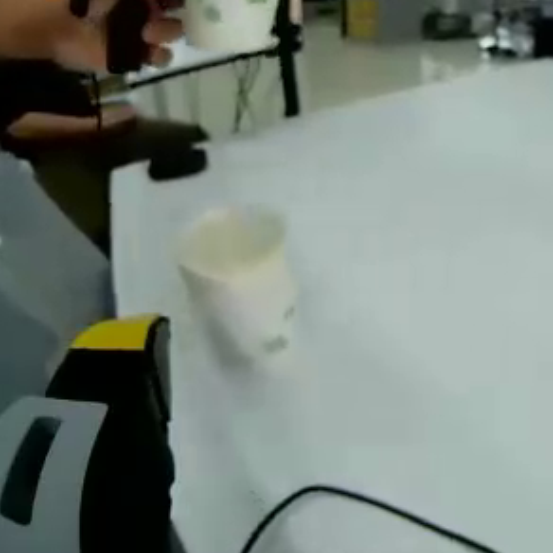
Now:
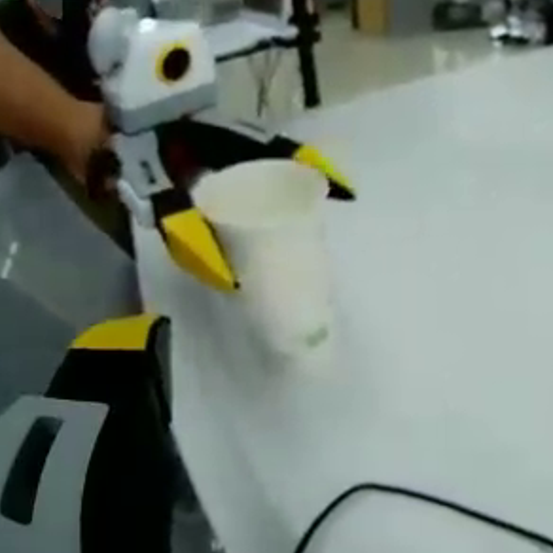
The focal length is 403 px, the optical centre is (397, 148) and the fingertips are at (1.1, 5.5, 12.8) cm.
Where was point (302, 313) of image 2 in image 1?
[264, 322]
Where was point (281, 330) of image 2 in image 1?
[245, 335]
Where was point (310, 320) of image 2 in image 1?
[270, 328]
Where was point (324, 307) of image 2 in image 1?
[286, 317]
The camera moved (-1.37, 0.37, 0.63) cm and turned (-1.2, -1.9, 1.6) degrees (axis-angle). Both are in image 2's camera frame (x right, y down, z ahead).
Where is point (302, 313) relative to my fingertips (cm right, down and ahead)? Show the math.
Same point in image 1: (264, 322)
Lens distortion: too large to triangulate
Depth by eye ≈ 22.5 cm
Right of the camera ≈ -5.8 cm
Down from the camera ≈ 10.0 cm
From the fingertips = (right, down, depth) - fingertips = (-5.8, 10.0, 22.5) - (1.1, 5.5, 12.8) = (-6.9, 4.5, 9.7) cm
Would closing now pinch that exact spot? no
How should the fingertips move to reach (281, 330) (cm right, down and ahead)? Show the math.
Same point in image 1: (245, 335)
Lens distortion: too large to triangulate
Depth by eye ≈ 22.7 cm
Right of the camera ≈ -7.3 cm
Down from the camera ≈ 11.4 cm
From the fingertips = (right, down, depth) - fingertips = (-7.3, 11.4, 22.7) - (1.1, 5.5, 12.8) = (-8.4, 5.9, 9.9) cm
Would closing now pinch that exact spot? no
